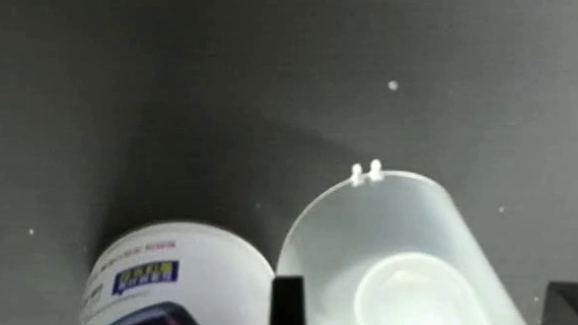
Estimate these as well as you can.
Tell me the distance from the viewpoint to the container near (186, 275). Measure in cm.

Somewhere near 19.1 centimetres.

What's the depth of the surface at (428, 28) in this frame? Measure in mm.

It's 190 millimetres away.

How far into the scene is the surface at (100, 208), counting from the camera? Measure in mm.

Estimated at 212 millimetres.

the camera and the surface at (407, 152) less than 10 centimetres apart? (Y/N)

N

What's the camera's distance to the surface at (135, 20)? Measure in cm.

That's 18.4 centimetres.

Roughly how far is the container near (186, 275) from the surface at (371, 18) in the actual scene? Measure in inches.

Roughly 3.2 inches.

